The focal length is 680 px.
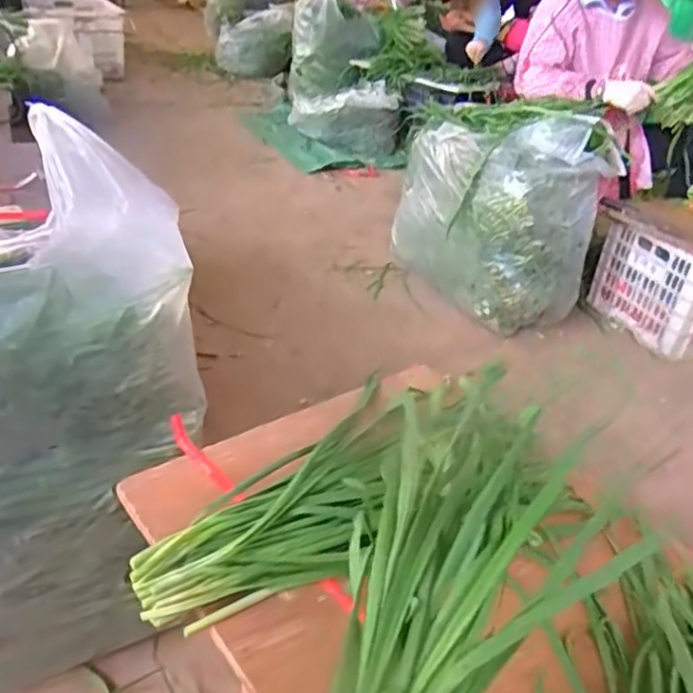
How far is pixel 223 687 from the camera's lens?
0.88 metres

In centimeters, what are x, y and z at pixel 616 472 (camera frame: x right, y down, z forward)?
(51.0, 23.8, 128.2)

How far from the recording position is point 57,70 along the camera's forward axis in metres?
2.52

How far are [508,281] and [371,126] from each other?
4.346 feet

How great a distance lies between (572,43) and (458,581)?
1.93 m

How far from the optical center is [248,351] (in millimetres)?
1620

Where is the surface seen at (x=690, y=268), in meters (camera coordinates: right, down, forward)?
(0.812, -0.185, 1.601)

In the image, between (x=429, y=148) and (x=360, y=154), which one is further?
(x=360, y=154)

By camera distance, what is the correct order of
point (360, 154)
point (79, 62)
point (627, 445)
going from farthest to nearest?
1. point (360, 154)
2. point (79, 62)
3. point (627, 445)

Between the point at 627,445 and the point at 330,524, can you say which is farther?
the point at 627,445

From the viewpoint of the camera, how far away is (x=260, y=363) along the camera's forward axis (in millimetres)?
1605

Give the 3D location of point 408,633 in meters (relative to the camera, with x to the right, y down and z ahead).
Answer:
(0.034, 0.158, 0.374)

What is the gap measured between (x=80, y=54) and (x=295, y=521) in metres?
2.57

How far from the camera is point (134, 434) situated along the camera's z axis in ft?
2.57

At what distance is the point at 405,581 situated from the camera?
1.297ft

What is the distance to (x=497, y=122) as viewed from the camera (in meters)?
1.64

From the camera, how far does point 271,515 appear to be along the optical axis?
56.0cm

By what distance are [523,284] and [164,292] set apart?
1.06 metres

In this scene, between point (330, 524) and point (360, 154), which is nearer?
point (330, 524)

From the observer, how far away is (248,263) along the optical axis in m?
1.92

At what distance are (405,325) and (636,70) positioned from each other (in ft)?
3.45

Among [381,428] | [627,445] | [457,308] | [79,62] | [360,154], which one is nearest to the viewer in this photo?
[381,428]

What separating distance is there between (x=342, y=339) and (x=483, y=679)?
1.42 m
